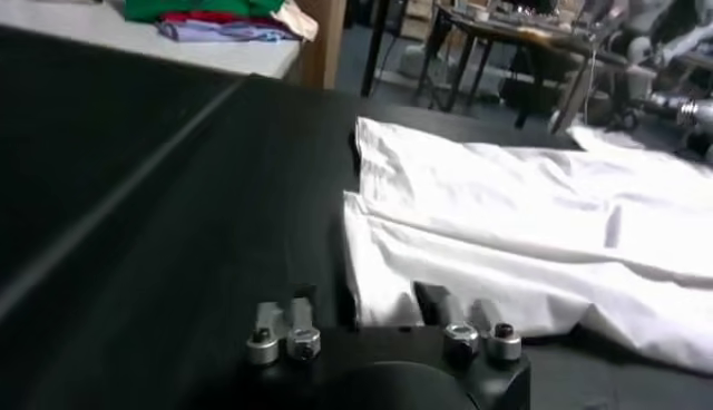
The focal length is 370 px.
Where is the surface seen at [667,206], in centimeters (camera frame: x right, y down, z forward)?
(35.9, 0.0, 41.9)

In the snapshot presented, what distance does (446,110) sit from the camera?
2.303 m

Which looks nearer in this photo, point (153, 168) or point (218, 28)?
point (153, 168)

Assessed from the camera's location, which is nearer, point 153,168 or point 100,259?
point 100,259

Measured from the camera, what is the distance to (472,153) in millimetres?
436

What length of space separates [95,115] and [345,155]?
249 mm

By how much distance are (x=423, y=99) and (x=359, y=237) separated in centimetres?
314.4

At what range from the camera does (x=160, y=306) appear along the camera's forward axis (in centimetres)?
20.1

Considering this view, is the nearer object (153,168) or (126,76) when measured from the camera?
(153,168)

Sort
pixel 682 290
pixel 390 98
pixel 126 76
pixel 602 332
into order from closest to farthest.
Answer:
pixel 602 332 < pixel 682 290 < pixel 126 76 < pixel 390 98

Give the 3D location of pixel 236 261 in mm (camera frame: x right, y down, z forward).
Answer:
(-79, 36, 239)

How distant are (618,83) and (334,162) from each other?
300.6 cm

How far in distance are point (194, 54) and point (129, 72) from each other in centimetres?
14.4

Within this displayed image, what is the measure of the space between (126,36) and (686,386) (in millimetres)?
772

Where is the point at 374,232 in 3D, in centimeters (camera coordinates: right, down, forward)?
(1.3, 1.9, 27.9)

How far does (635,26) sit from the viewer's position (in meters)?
2.288

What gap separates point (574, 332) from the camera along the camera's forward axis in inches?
10.31

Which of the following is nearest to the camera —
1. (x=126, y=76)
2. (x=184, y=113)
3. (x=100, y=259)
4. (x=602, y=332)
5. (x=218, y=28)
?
(x=100, y=259)

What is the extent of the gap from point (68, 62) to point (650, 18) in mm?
2958

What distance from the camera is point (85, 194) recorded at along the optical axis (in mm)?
261

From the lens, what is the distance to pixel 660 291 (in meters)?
0.269

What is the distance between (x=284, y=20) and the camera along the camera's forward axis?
737 millimetres

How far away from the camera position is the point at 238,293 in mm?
219
